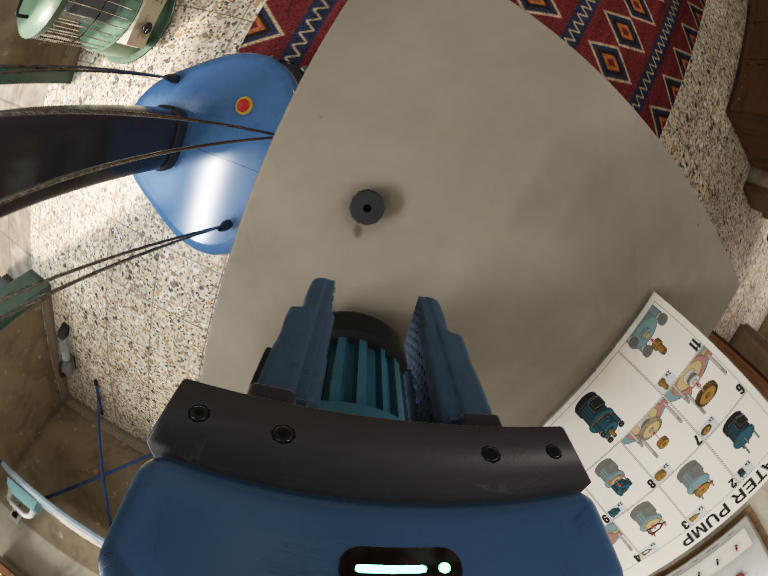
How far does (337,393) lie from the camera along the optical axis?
210 millimetres

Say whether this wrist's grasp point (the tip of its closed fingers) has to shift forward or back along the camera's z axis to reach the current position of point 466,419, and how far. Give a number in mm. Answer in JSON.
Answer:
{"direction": "back", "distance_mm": 73}

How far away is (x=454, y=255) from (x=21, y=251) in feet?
7.606

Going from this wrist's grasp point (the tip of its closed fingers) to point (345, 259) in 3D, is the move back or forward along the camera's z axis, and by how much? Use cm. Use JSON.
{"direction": "forward", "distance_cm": 12.8}

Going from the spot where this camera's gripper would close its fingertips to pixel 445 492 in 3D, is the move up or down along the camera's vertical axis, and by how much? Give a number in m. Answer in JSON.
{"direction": "down", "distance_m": 0.025}

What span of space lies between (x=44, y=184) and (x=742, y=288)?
3.123 m

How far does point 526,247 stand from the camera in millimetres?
280

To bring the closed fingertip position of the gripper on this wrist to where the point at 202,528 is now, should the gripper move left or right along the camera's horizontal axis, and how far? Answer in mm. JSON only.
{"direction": "left", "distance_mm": 21}

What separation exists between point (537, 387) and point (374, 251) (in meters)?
0.268

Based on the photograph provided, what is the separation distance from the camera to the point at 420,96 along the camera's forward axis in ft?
0.729

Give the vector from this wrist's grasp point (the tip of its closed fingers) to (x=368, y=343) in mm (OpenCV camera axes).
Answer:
(-7, 36, 121)

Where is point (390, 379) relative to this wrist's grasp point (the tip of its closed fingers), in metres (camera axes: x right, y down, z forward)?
(0.011, 0.063, 0.105)

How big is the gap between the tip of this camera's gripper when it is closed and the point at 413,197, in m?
0.140

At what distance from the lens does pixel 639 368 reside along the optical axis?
0.303m

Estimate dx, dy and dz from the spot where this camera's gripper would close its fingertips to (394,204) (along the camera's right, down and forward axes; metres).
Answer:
(0.015, -0.081, 0.108)

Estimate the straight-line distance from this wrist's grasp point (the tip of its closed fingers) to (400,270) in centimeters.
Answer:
13.8

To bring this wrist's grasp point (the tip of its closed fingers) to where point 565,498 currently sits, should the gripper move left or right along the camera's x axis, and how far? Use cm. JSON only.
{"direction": "right", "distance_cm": 4.4}

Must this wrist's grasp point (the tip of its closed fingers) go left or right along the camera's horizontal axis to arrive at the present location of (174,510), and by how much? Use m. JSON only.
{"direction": "left", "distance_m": 0.026}

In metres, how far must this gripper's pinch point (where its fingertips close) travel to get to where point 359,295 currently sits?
0.144

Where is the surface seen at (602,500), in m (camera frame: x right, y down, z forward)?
(0.292, 0.284, 0.294)
